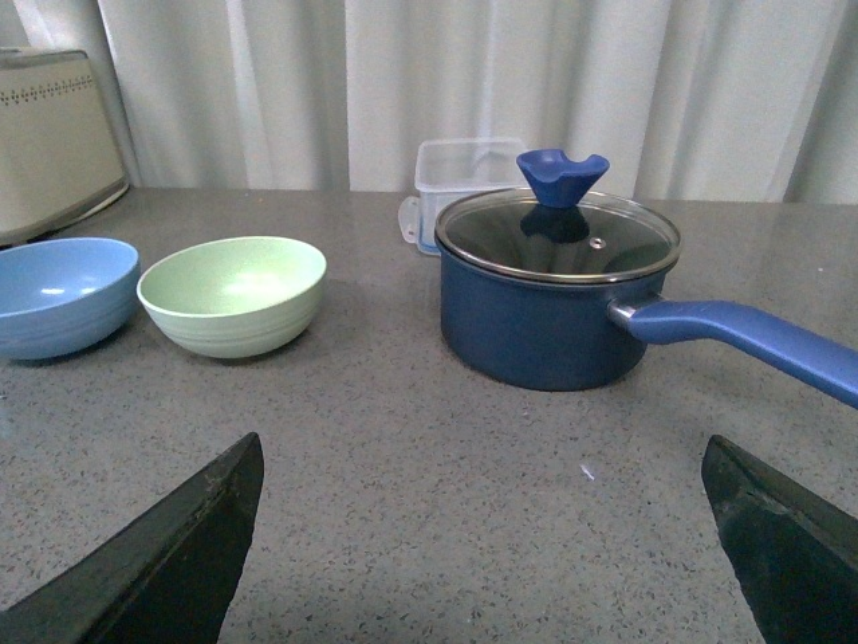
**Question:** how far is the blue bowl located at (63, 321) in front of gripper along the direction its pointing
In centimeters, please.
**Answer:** Approximately 23.4 cm

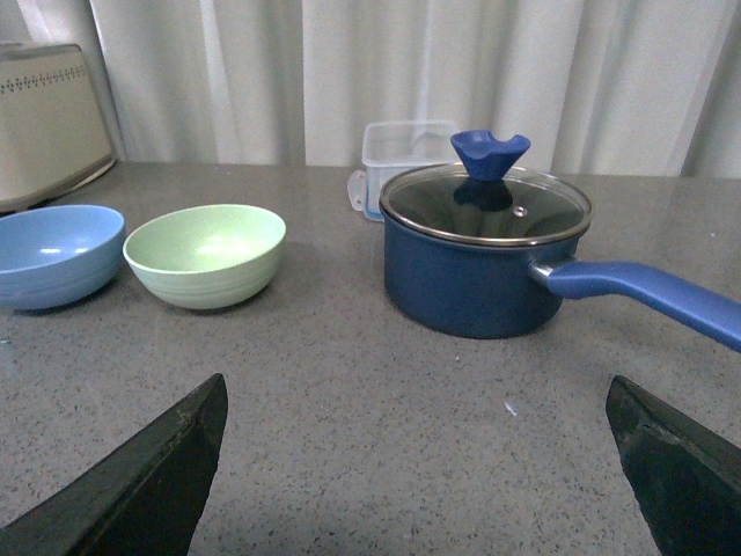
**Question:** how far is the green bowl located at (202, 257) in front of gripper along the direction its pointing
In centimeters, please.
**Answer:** Approximately 31.6 cm

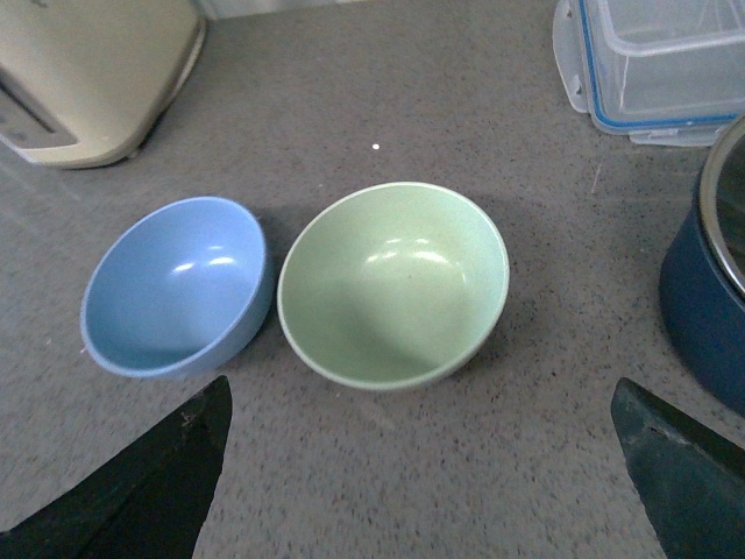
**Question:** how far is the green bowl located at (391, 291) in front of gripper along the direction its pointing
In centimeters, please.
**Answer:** Approximately 19.3 cm

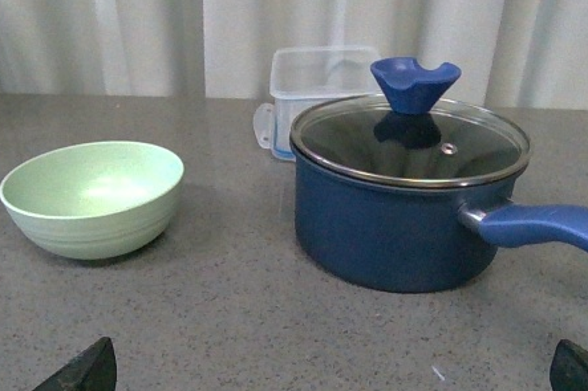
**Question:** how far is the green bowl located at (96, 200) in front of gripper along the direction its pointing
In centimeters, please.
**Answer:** Approximately 32.4 cm

